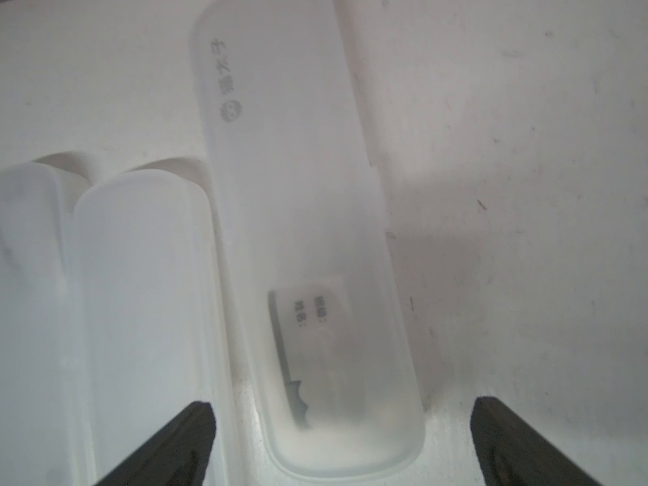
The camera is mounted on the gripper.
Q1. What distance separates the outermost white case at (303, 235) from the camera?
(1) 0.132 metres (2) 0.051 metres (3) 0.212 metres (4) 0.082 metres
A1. 1

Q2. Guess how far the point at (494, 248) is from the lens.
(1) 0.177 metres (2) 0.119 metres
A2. 2

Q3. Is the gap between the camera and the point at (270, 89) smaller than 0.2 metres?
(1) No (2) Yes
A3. 2

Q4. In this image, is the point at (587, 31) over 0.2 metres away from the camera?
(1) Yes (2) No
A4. 2

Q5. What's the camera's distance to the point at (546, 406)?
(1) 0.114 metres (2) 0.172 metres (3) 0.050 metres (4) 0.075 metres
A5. 1

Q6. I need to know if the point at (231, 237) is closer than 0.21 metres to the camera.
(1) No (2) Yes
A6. 2

